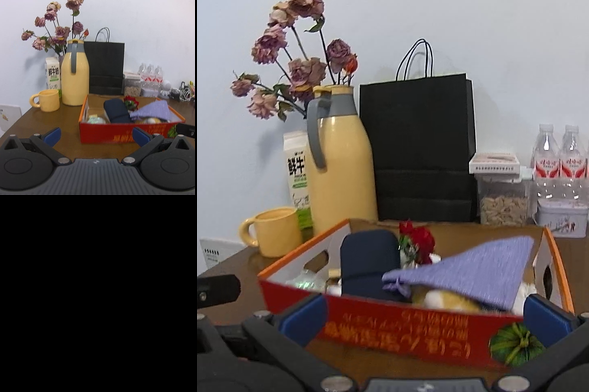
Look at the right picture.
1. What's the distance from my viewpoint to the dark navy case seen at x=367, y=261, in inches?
It's 13.3 in away.
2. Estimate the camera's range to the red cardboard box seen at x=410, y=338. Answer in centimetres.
25.1 cm.
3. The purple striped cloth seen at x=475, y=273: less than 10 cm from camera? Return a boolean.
false
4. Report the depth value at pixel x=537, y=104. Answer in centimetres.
Roughly 61.1 cm.
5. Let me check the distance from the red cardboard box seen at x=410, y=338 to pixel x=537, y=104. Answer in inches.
23.1 in or so.
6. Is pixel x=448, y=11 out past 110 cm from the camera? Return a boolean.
false
